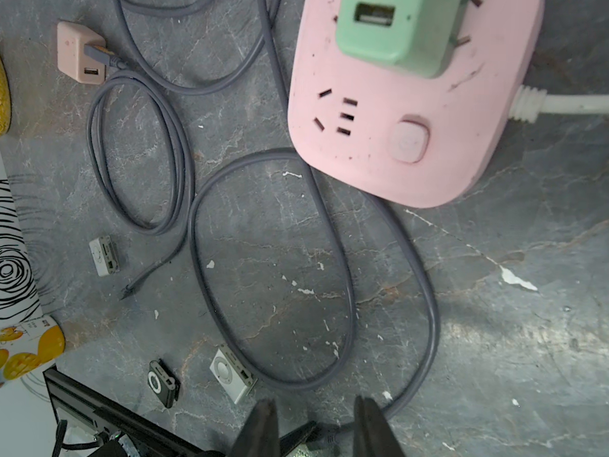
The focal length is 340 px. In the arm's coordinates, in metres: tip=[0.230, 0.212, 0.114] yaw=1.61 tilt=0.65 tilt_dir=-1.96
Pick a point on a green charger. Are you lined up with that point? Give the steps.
Green charger: pixel (403, 4)
Going straight down, the gripper lands at: (434, 286)
Offset right in the image ≈ 0.008 m (measured parallel to the ground, though from here the point appears left of the landing spot)
Offset up in the image ≈ 0.104 m
Image right, in the arm's axes = (cos(yaw), sin(yaw)) = (cos(1.61), sin(1.61)) = (-0.039, 0.999)
Image up, in the arm's axes = (-sin(yaw), cos(yaw)) = (-0.999, -0.039)
Move = offset right * image right + offset up * image up = 0.008 * (-0.039, 0.999) + 0.104 * (-0.999, -0.039) = (-0.104, 0.004) m
New position = tip + move = (0.230, 0.212) + (-0.104, 0.004) = (0.126, 0.216) m
Distance to move = sqrt((-0.104)^2 + 0.004^2) = 0.104 m
Lined up (within 0.02 m)? 0.104 >= 0.02, so no
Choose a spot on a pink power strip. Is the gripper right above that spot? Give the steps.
Pink power strip: pixel (413, 127)
Going straight down, the gripper lands at: (434, 286)
Offset right in the image ≈ -0.003 m
Offset up in the image ≈ 0.075 m
Image right, in the arm's axes = (cos(yaw), sin(yaw)) = (cos(1.61), sin(1.61)) = (-0.039, 0.999)
Image up, in the arm's axes = (-sin(yaw), cos(yaw)) = (-0.999, -0.039)
Move = offset right * image right + offset up * image up = -0.003 * (-0.039, 0.999) + 0.075 * (-0.999, -0.039) = (-0.075, -0.006) m
New position = tip + move = (0.230, 0.212) + (-0.075, -0.006) = (0.155, 0.206) m
Distance to move = sqrt((-0.075)^2 + (-0.006)^2) = 0.075 m
Lined up (within 0.02 m)? 0.075 >= 0.02, so no
